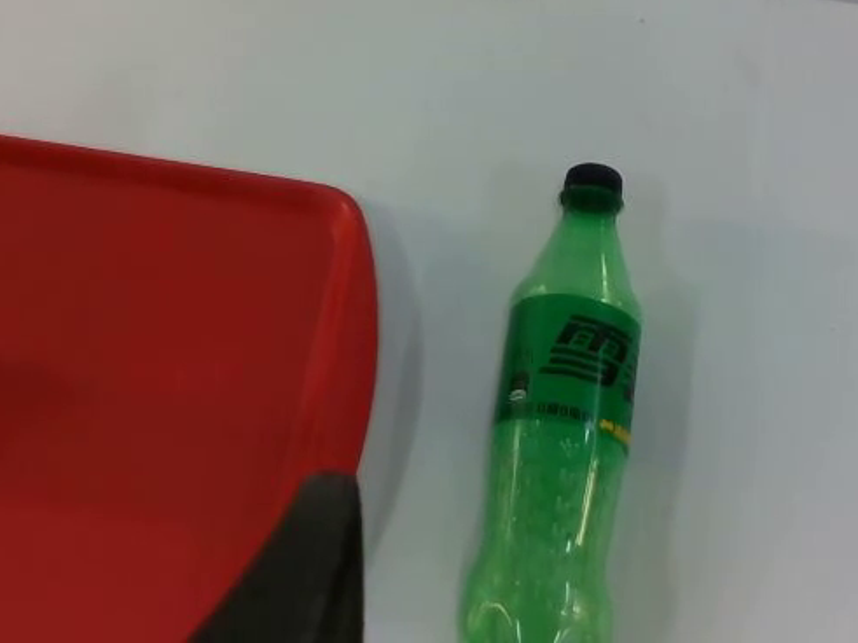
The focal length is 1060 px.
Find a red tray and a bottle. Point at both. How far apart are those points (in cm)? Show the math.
Red tray: at (124, 341), depth ≈ 52.7 cm
Bottle: at (537, 589), depth ≈ 42.5 cm
Difference across the image ≈ 21.1 cm
Depth difference = 52.7 - 42.5 = 10.2 cm
Distance = sqrt(difference across the image^2 + depth difference^2) = sqrt(21.1^2 + 10.2^2) = 23.4 cm
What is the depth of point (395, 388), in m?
0.517
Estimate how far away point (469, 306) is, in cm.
53.8
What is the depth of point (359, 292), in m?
0.527
